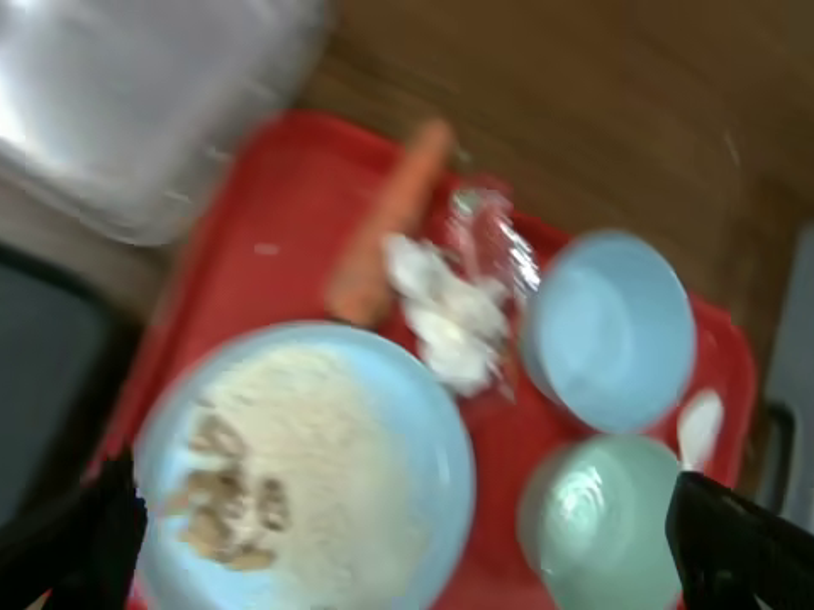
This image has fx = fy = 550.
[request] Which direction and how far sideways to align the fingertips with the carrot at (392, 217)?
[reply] Left by 0.8 centimetres.
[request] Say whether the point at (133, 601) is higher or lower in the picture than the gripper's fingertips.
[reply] Lower.
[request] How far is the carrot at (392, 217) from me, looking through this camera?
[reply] Roughly 30.9 centimetres.
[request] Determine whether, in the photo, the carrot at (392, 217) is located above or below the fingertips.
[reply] Above.
